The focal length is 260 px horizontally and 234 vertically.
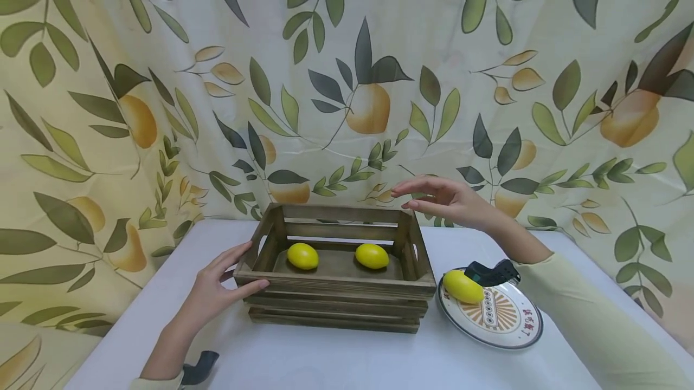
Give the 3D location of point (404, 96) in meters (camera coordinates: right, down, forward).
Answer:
(0.133, -0.212, 0.502)

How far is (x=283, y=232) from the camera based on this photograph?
0.586 meters

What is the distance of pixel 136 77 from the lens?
0.508 m

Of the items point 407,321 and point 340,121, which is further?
point 340,121

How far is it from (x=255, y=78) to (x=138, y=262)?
47.3cm

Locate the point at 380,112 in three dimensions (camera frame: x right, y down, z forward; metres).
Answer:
(0.094, -0.193, 0.545)

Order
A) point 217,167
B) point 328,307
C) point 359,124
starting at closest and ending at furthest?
point 328,307
point 359,124
point 217,167

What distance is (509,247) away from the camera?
1.083 feet

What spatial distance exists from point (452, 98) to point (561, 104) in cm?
20.0

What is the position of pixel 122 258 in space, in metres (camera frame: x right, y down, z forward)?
(-0.410, 0.135, 0.498)

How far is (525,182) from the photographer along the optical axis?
1.976 ft

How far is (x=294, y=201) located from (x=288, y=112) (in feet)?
0.835

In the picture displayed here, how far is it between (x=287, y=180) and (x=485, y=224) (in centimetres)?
44.2

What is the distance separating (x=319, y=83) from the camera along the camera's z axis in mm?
489

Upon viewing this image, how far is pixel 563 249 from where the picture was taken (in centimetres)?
63.4

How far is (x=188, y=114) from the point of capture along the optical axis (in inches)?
20.91

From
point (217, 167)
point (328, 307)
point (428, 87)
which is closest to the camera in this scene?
point (328, 307)

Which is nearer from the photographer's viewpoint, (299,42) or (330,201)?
(299,42)

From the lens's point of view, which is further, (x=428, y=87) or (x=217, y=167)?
(x=217, y=167)

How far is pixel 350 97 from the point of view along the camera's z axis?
1.661 ft

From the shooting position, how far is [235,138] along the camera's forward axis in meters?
0.598

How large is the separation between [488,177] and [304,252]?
0.473 m

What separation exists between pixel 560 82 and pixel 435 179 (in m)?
0.372
